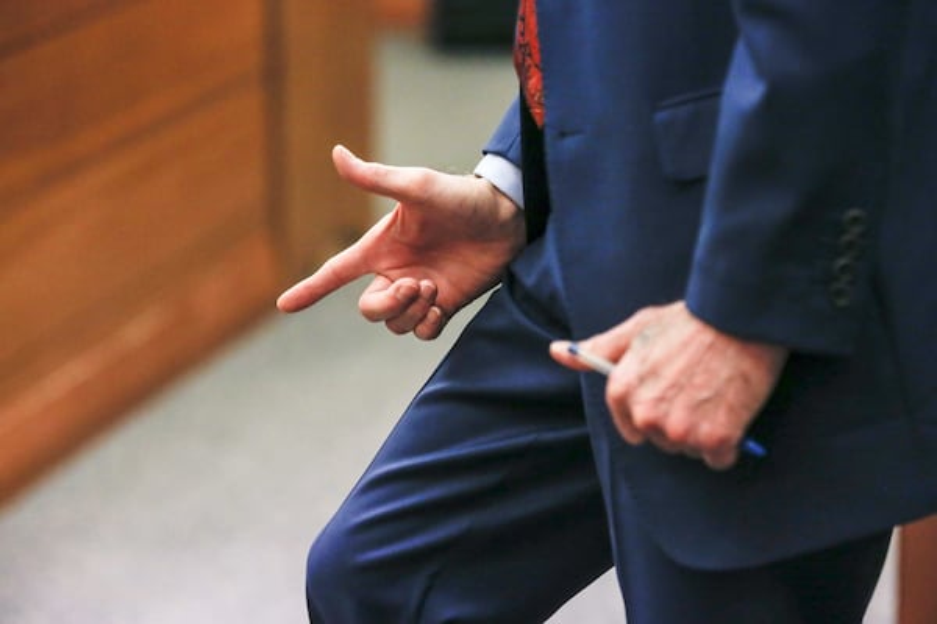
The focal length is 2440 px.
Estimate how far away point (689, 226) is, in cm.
151.1
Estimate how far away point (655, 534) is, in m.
1.523
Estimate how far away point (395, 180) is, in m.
1.710
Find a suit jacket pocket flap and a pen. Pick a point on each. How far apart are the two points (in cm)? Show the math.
Suit jacket pocket flap: at (686, 134), depth ≈ 150.0 cm
Pen: at (608, 370), depth ≈ 147.5 cm
Difference in the image plane ≈ 15.3 cm
Depth difference = 150.0 - 147.5 = 2.5 cm
Distance = sqrt(difference in the image plane^2 + depth difference^2) = sqrt(15.3^2 + 2.5^2) = 15.5 cm
